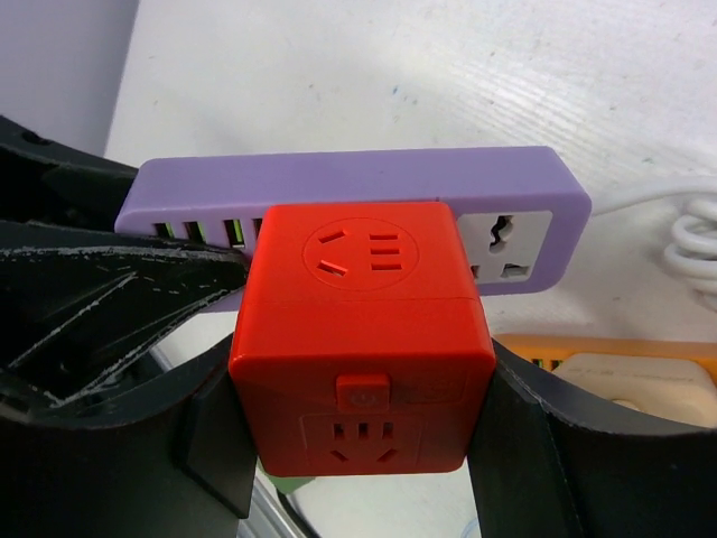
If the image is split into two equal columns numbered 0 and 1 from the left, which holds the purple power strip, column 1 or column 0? column 0
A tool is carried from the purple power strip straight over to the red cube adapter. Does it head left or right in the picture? right
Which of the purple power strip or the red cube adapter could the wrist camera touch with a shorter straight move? the red cube adapter
